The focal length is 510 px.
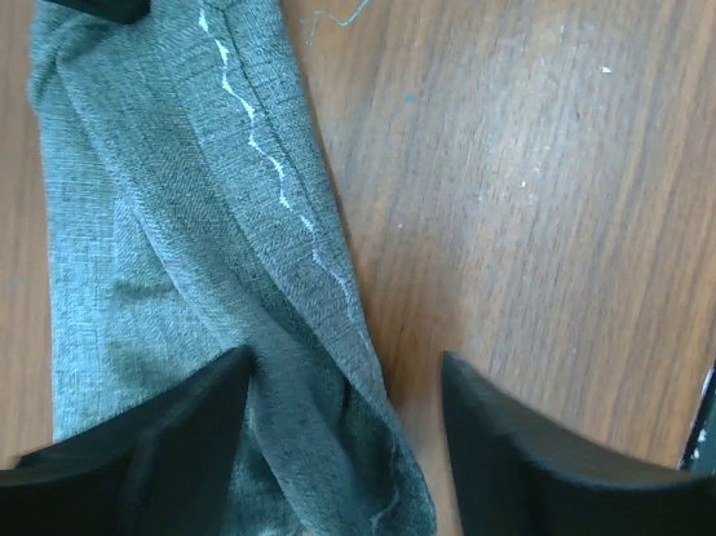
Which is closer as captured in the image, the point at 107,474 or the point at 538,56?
the point at 107,474

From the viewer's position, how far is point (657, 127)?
0.592 ft

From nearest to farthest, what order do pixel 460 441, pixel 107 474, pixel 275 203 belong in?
pixel 107 474, pixel 460 441, pixel 275 203

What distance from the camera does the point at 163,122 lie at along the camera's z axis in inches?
7.02

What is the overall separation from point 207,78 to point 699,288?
197 mm

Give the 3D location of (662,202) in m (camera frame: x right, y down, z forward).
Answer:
(0.113, -0.025, 0.183)

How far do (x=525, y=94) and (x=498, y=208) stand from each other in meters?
0.04

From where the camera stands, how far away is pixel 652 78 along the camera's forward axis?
0.586 ft

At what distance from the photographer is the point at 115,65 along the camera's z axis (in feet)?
0.59

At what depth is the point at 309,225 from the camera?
0.579 feet

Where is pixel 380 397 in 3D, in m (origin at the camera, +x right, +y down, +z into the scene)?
(0.008, 0.046, 0.177)

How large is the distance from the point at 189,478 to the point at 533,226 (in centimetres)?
14.6

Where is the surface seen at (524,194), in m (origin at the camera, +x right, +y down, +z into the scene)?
(0.062, -0.028, 0.187)

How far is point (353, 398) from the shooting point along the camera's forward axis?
182 mm

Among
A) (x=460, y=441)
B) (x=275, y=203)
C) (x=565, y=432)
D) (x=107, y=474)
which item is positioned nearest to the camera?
(x=107, y=474)

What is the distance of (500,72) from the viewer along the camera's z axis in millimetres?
183

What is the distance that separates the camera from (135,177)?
17.4 centimetres

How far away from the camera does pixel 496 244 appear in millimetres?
190

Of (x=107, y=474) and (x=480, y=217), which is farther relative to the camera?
(x=480, y=217)

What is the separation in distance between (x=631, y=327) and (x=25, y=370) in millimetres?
247

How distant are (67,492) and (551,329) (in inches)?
6.83

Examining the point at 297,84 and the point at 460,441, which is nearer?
the point at 460,441

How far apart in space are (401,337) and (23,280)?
0.510 feet
